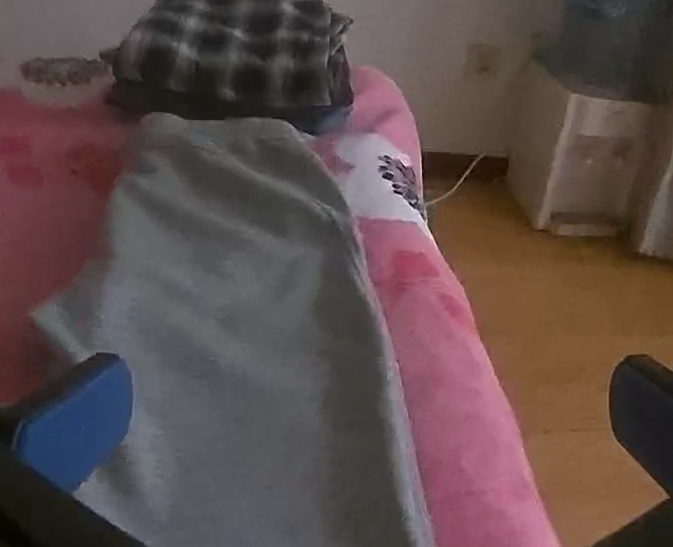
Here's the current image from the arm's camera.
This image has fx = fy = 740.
Work out how far point (379, 507) is from the camera's viewpoint.
A: 366 mm
B: 118 mm
C: 208 mm
Answer: A
I want the depth gap: how far behind the long grey garment seen at (254, 290) is point (564, 244)?
A: 2288 mm
B: 4387 mm
C: 1193 mm
Answer: C
Not the pixel distance, the real one: how far is the long grey garment seen at (254, 290) from the wooden floor seen at (607, 310)?
A: 1161 mm
B: 2306 mm
Answer: A
Need the camera-distance difference: point (610, 0) minus point (353, 269).
A: 484 mm
B: 1011 mm
Answer: B
Could you estimate how far the wooden floor seen at (607, 310) is from the camera?
A: 3017 mm
B: 1487 mm
Answer: B
How far is point (302, 245) to point (379, 507)?
A: 323 mm
B: 473 mm
C: 221 mm
Answer: C
